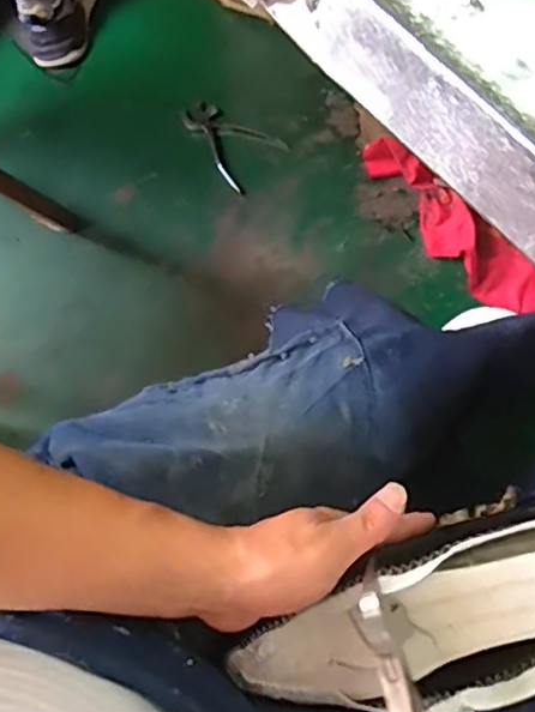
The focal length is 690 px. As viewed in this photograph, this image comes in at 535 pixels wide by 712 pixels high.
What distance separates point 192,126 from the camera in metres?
1.139

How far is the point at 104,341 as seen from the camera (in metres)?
1.122

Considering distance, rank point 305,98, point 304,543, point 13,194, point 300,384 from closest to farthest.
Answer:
point 304,543 → point 300,384 → point 13,194 → point 305,98

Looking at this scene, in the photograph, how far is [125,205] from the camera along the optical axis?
1136mm

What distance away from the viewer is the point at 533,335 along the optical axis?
0.558 meters

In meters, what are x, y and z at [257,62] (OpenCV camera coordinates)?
(-0.017, -0.497, 1.166)

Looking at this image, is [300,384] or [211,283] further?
[211,283]

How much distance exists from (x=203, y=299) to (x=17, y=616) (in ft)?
2.444

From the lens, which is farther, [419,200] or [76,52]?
[76,52]

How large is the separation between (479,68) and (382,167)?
0.707m

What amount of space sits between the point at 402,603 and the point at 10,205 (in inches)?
34.68

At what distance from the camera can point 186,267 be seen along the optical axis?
3.621 ft

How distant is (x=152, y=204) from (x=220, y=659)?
822mm

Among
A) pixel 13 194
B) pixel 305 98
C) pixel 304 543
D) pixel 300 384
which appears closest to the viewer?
pixel 304 543

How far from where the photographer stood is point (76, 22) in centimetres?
117.0

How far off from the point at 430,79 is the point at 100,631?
35.1cm

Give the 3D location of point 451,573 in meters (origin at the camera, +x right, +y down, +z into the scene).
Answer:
(0.108, 0.127, 0.404)

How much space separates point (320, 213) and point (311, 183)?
1.98 inches

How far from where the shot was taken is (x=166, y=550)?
369mm

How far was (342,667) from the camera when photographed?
422 millimetres

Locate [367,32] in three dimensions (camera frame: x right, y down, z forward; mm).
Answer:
(57, -183, 388)

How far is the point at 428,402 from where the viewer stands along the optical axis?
509mm

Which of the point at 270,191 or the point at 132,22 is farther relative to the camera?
the point at 132,22
